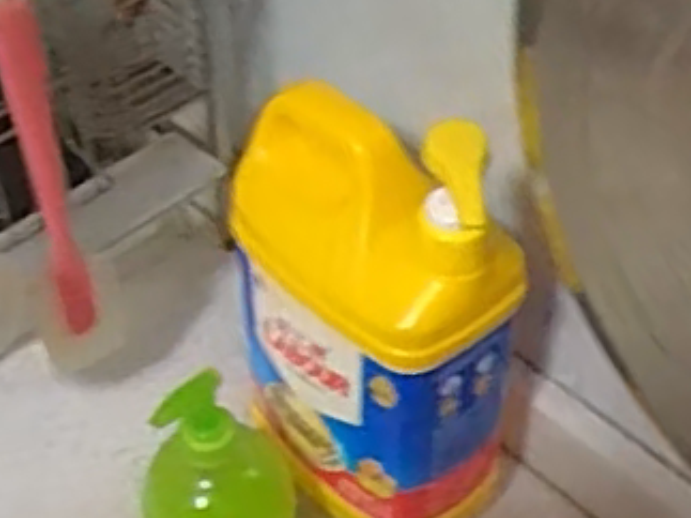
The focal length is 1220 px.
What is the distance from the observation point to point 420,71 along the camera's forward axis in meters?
0.680

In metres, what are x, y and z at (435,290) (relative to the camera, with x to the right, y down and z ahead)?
(0.041, 0.014, 0.560)

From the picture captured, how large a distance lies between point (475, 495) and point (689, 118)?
0.354m

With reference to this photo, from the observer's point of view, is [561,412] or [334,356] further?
[561,412]

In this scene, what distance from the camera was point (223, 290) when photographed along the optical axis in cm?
87.1

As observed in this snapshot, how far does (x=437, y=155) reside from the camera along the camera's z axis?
52.7 centimetres

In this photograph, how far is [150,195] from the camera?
0.719 meters

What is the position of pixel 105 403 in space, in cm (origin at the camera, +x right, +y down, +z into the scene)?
(-15.7, 9.5, 78.9)

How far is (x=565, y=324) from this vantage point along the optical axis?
0.677 meters

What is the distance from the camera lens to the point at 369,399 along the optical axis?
60.5cm

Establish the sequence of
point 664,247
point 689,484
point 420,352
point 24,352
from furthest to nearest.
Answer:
point 24,352, point 689,484, point 420,352, point 664,247

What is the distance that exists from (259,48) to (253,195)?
176mm

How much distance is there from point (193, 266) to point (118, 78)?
0.226 m

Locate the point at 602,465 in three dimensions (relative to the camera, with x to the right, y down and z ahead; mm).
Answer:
(145, 117, 696)

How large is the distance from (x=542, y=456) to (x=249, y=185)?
0.249m

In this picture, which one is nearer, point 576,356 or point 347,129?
point 347,129

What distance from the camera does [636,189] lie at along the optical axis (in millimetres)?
413

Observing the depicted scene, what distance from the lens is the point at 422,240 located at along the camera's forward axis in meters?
0.561

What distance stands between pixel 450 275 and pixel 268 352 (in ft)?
0.468

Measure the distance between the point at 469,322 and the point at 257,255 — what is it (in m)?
0.126

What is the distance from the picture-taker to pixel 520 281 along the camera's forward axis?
1.949 feet

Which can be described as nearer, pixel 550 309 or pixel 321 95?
pixel 321 95

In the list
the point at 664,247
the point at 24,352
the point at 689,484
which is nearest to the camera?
the point at 664,247
